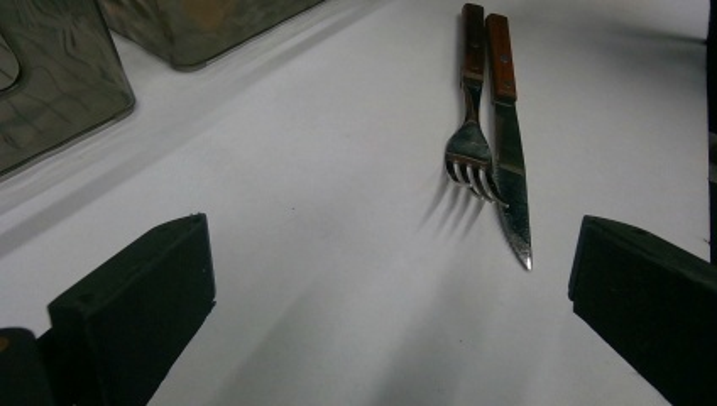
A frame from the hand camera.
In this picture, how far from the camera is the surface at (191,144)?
The scene depth at the surface at (191,144) is 16.5 cm.
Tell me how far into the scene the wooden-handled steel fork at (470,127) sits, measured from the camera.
In this image, the depth of the wooden-handled steel fork at (470,127) is roughly 19.4 cm.
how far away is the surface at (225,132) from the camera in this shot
In this image, the depth of the surface at (225,132) is roughly 17.3 cm.
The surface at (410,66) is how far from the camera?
From the viewpoint of this photo, the surface at (410,66) is 22.8 cm away.
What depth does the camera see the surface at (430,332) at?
The distance from the camera to the surface at (430,332) is 12.8 cm.
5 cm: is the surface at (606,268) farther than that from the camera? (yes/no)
Yes.
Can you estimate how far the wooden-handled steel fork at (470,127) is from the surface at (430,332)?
The segment joining the surface at (430,332) and the wooden-handled steel fork at (470,127) has a length of 11.3 cm.
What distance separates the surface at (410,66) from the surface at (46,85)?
The surface at (410,66) and the surface at (46,85) are 17.9 cm apart.
